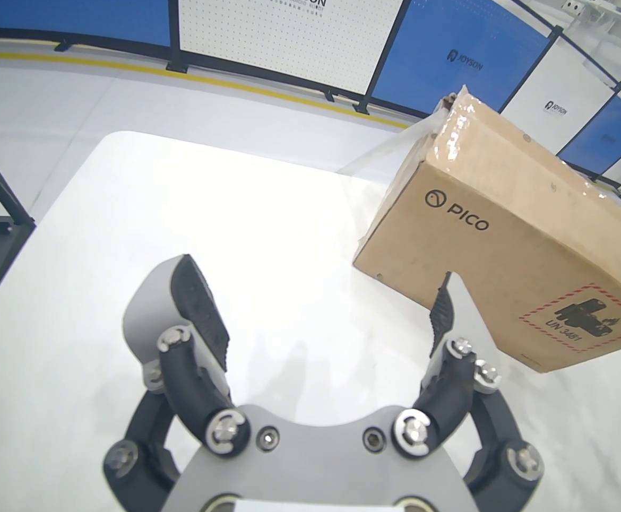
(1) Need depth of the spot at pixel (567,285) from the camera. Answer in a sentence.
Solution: The distance between the lens and the spot at pixel (567,285) is 22.0 cm.
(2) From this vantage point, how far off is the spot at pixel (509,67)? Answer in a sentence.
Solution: The spot at pixel (509,67) sits 210.4 cm from the camera.
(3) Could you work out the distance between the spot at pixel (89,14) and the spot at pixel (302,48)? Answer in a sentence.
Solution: The spot at pixel (302,48) lies at a distance from the spot at pixel (89,14) of about 138.2 cm.
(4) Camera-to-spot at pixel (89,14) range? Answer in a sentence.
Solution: The spot at pixel (89,14) appears at a camera distance of 147.6 cm.
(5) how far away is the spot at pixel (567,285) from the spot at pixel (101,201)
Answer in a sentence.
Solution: The spot at pixel (101,201) and the spot at pixel (567,285) are 50.6 cm apart.
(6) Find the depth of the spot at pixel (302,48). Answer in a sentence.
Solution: From where the picture was taken, the spot at pixel (302,48) is about 184.6 cm away.
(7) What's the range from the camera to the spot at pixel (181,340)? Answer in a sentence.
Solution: The camera depth at the spot at pixel (181,340) is 8.2 cm.
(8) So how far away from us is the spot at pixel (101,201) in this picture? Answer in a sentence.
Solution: The camera is separated from the spot at pixel (101,201) by 29.5 cm.
